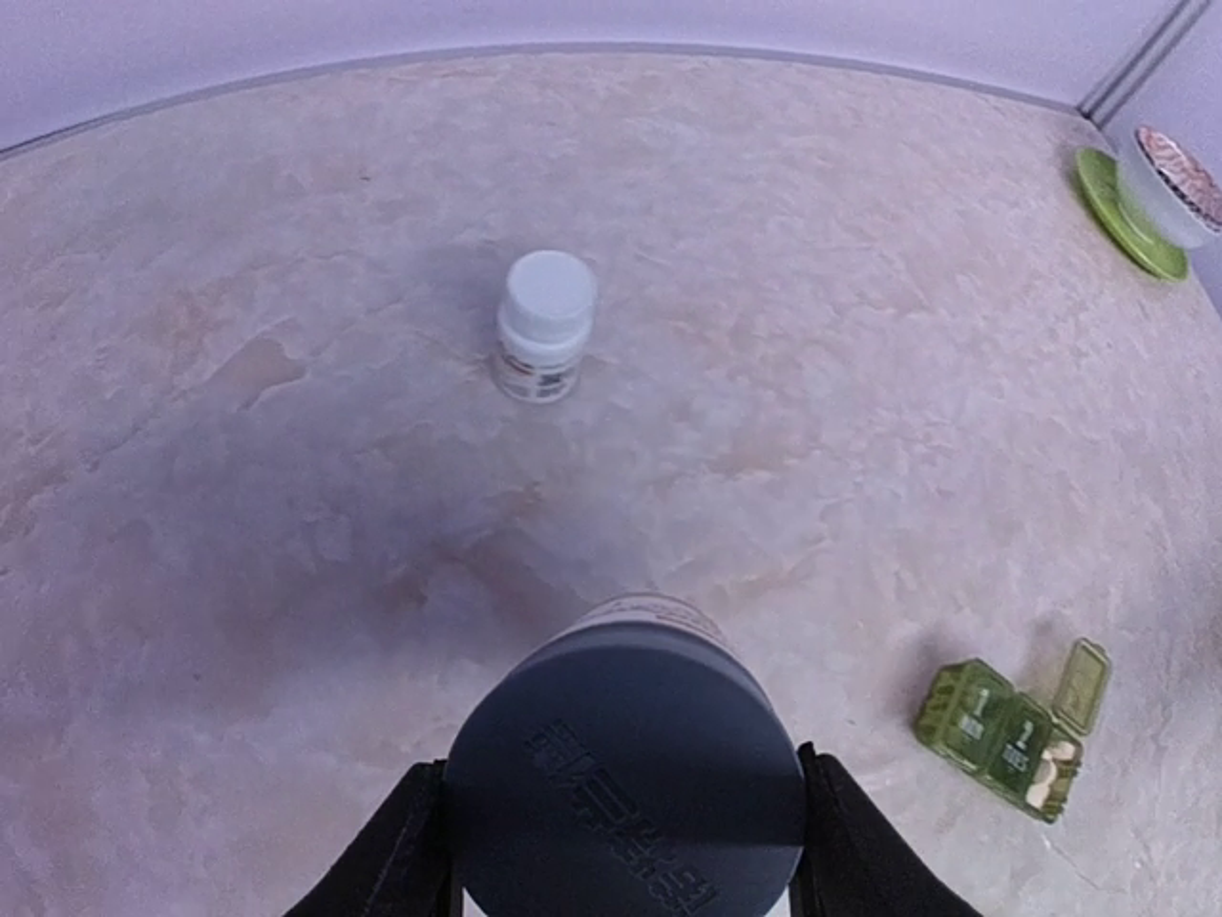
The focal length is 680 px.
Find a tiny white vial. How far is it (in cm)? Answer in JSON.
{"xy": [545, 319], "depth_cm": 21.4}
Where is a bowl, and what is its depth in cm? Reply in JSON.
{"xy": [1152, 205], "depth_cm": 40.6}
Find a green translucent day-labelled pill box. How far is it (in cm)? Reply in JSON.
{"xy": [1016, 744], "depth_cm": 22.3}
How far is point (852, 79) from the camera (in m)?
0.419
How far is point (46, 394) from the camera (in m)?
0.217
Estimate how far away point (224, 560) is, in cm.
21.4
